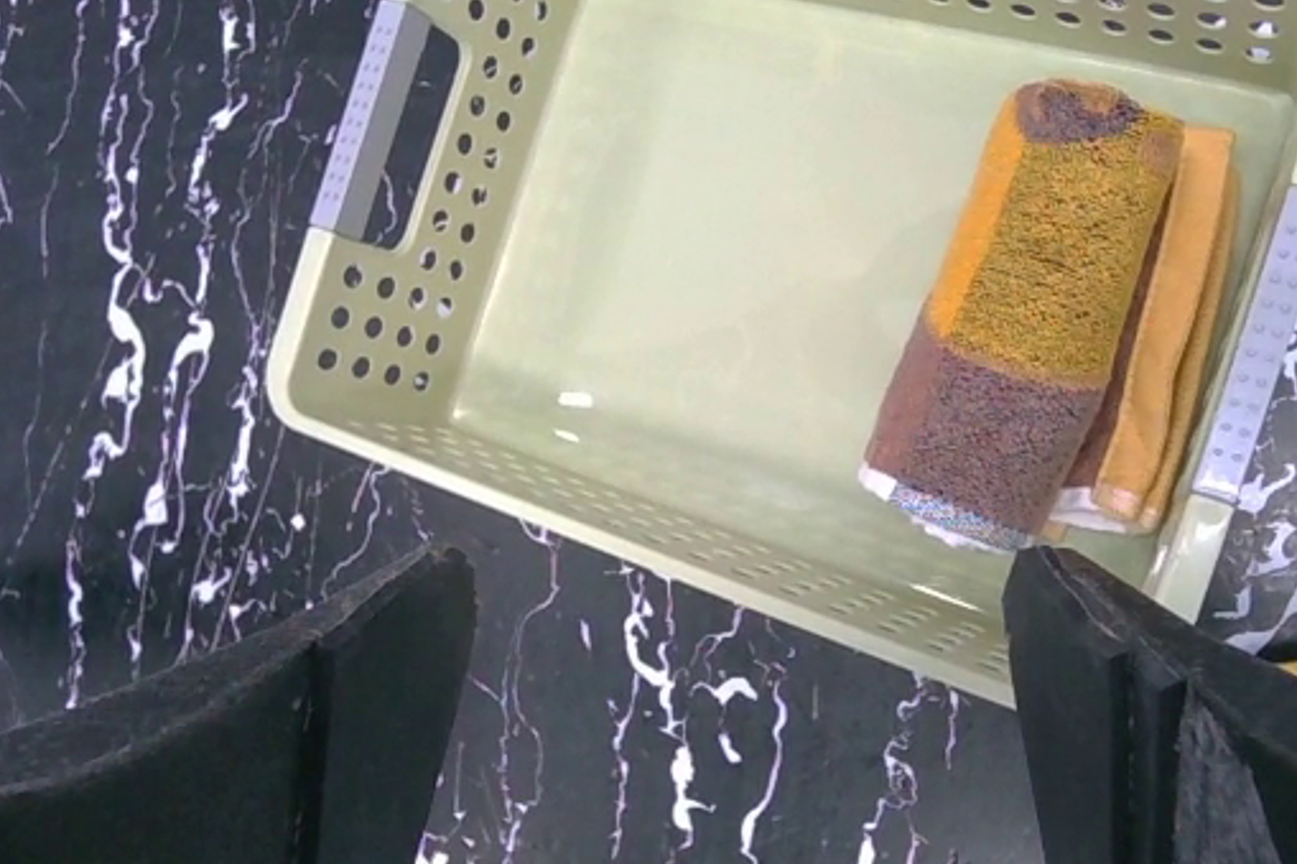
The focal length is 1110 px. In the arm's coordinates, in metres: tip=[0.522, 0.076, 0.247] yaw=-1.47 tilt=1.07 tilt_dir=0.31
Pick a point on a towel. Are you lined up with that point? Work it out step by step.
Towel: pixel (1002, 370)
Where the gripper would land if it went straight down: (1006, 588)
Offset right in the picture ≈ 0.011 m
Offset up in the picture ≈ 0.058 m
Picture right, in the arm's axes = (cos(yaw), sin(yaw)) = (cos(-1.47), sin(-1.47)) = (0.101, -0.995)
Picture up, in the arm's axes = (-sin(yaw), cos(yaw)) = (0.995, 0.101)
Move = offset right × picture right + offset up × picture up = 0.011 × (0.101, -0.995) + 0.058 × (0.995, 0.101) = (0.059, -0.005) m
New position = tip + move = (0.522, 0.076) + (0.059, -0.005) = (0.581, 0.071) m
Distance to move = √(0.059² + (-0.005)²) = 0.059 m
Lined up (within 0.02 m)? 0.059 ≥ 0.02, so no
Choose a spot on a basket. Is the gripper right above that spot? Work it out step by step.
Basket: pixel (704, 47)
Where the gripper would land if it went straight down: (1006, 588)
Offset right in the picture ≈ -0.103 m
Offset up in the picture ≈ 0.202 m
Picture right, in the arm's axes = (cos(yaw), sin(yaw)) = (cos(-1.47), sin(-1.47)) = (0.101, -0.995)
Picture up, in the arm's axes = (-sin(yaw), cos(yaw)) = (0.995, 0.101)
Move = offset right × picture right + offset up × picture up = -0.103 × (0.101, -0.995) + 0.202 × (0.995, 0.101) = (0.191, 0.123) m
New position = tip + move = (0.522, 0.076) + (0.191, 0.123) = (0.713, 0.199) m
Distance to move = √(0.191² + 0.123²) = 0.227 m
Lined up (within 0.02 m)? 0.227 ≥ 0.02, so no
